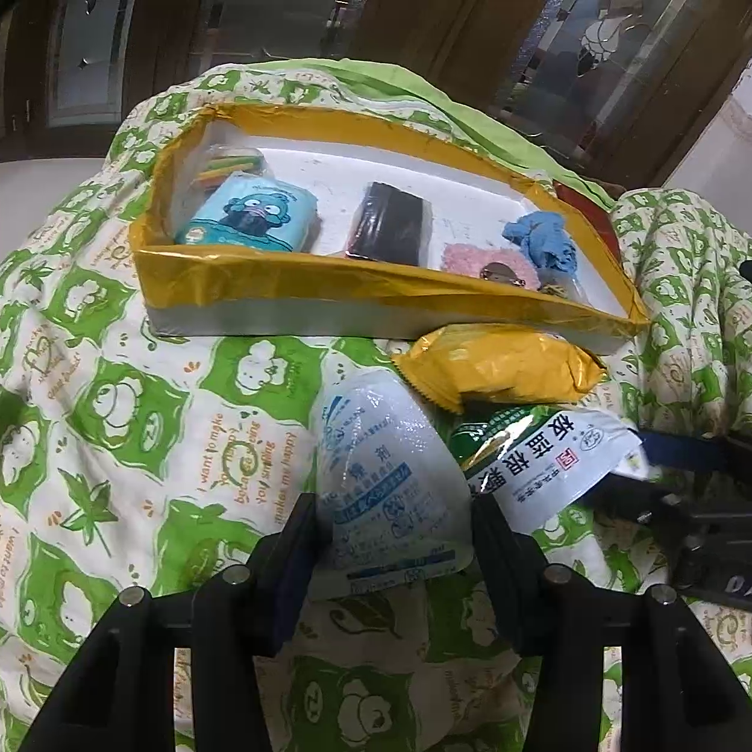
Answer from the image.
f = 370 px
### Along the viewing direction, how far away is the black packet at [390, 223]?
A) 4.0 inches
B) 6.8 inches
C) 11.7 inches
B) 6.8 inches

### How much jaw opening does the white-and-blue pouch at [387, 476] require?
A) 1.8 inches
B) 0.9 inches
A) 1.8 inches

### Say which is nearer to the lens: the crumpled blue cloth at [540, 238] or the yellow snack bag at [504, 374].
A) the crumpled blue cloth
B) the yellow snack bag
B) the yellow snack bag

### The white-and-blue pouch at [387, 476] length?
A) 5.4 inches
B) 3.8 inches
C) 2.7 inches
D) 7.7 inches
C) 2.7 inches

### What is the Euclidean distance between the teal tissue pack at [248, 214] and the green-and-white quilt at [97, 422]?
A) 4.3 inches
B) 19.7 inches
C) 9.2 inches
A) 4.3 inches

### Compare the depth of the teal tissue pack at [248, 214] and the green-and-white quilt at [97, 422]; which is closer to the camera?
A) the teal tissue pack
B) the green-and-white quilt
B) the green-and-white quilt

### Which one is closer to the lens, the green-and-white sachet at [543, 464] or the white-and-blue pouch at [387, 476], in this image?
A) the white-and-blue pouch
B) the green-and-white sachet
A) the white-and-blue pouch

